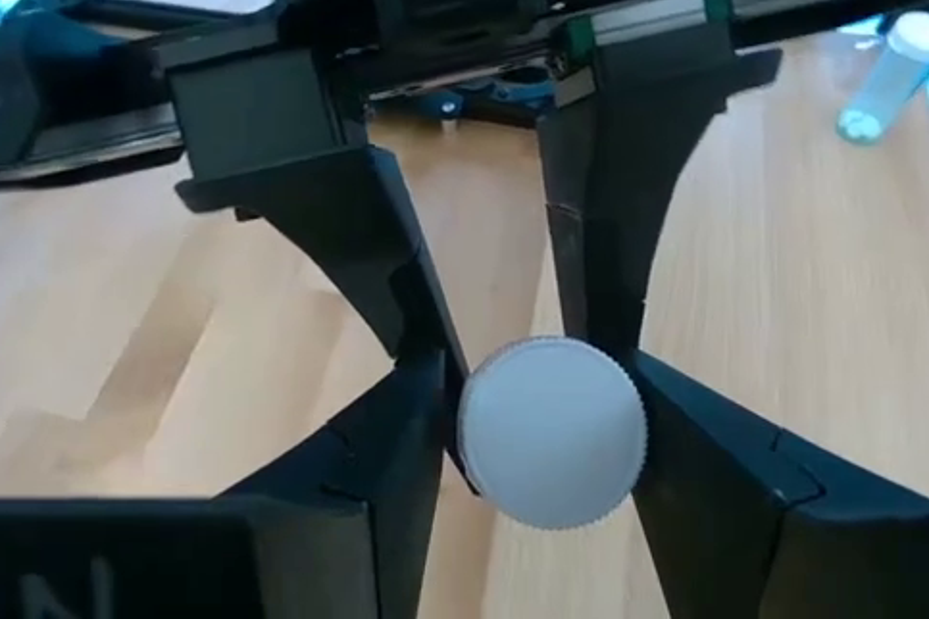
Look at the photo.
In the picture from the camera on the wrist, what's the up/down difference between the bottle at (x=922, y=41) and the gripper's direction line?
Answer: 61 millimetres up.
For alignment with the bottle at (x=922, y=41), what lateral step should the arm take?
Answer: 192 millimetres to the right.
How far are the pincers' tips from the white ribbed cap at (x=551, y=408)?
Answer: 16 millimetres.
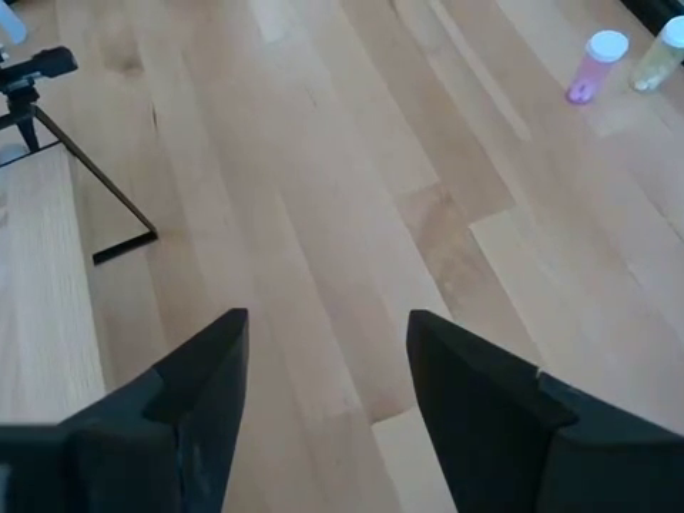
In the picture from the camera on the wrist, what's the up/down difference between the pink bottle at (x=606, y=47) and the gripper's direction line?
Answer: 83 millimetres up.
For alignment with the small white bottle at (x=681, y=34), what lateral step should the arm take?
Answer: 305 millimetres to the right.
